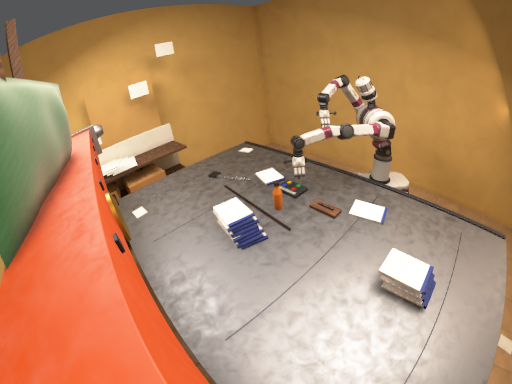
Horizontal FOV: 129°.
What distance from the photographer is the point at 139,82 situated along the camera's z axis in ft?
6.832

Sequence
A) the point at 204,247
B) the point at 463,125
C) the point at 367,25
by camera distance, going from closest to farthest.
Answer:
the point at 204,247, the point at 463,125, the point at 367,25

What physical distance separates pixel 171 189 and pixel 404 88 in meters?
2.728

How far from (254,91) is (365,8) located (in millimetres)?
2318

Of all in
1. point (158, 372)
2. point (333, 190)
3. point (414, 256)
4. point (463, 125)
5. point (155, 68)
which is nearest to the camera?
point (158, 372)

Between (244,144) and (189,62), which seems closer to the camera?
(244,144)

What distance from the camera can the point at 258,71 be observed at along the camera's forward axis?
361.1 cm

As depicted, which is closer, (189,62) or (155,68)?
(155,68)

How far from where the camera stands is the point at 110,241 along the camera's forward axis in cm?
27.3

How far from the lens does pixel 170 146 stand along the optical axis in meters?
2.305

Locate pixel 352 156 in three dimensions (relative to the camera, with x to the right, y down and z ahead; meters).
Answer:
(1.429, -0.526, 3.138)

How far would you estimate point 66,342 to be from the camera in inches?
4.72

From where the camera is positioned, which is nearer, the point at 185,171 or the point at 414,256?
the point at 414,256

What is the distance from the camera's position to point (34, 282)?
17.5 centimetres

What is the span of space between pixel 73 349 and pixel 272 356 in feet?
2.319

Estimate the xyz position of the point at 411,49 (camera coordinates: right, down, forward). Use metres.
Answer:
(1.746, -1.600, 1.778)

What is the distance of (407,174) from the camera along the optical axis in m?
2.546

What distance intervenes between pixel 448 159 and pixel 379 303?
2353 mm

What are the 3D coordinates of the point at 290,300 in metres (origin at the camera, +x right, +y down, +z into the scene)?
(0.137, 0.431, 0.828)

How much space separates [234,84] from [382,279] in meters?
3.484

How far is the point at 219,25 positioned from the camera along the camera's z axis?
2813 mm

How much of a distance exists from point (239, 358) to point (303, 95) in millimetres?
3483

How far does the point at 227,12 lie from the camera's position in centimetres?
278.7
